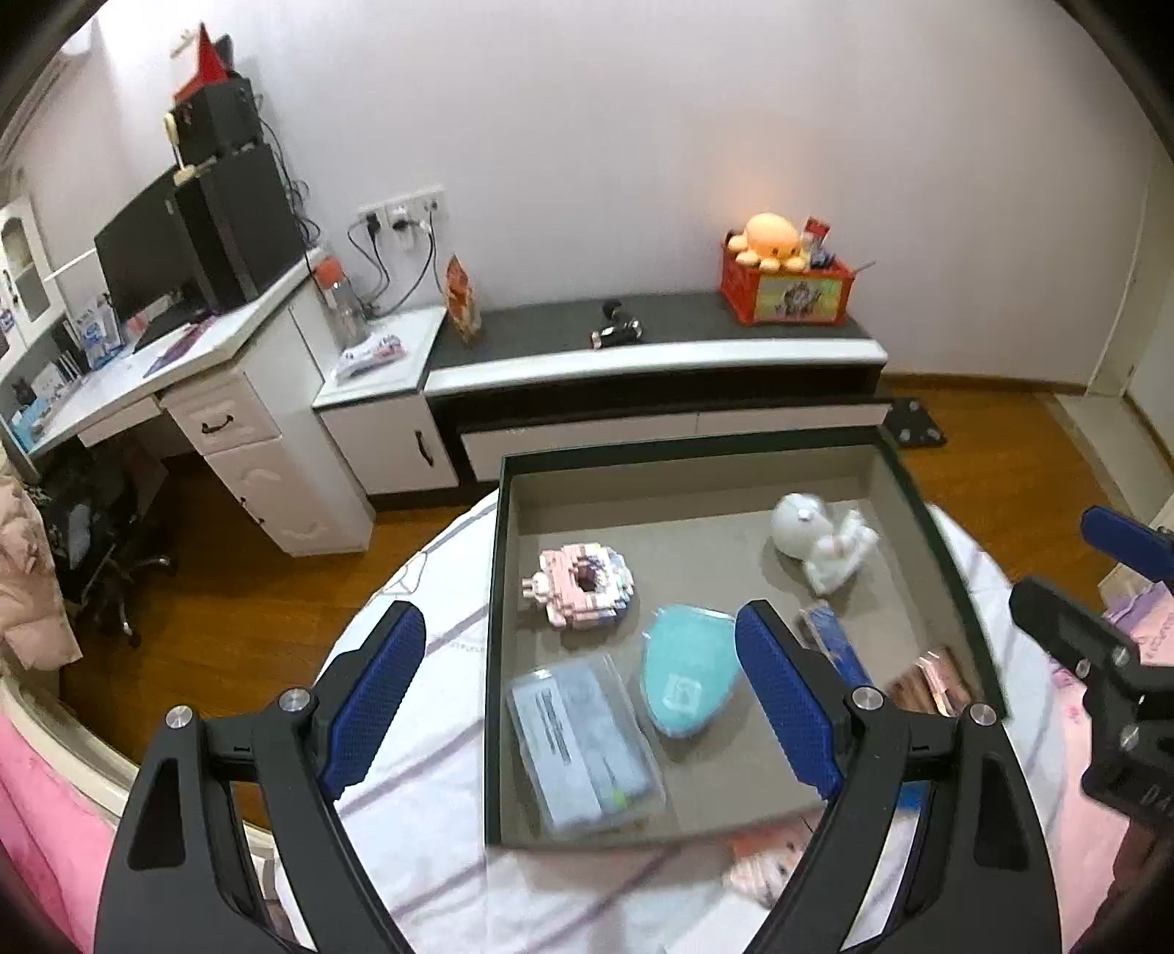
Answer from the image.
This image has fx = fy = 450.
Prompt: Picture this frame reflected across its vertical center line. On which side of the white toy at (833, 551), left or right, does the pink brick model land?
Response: right

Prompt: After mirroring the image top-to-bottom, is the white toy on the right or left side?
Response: right

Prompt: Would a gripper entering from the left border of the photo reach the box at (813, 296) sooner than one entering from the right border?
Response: no

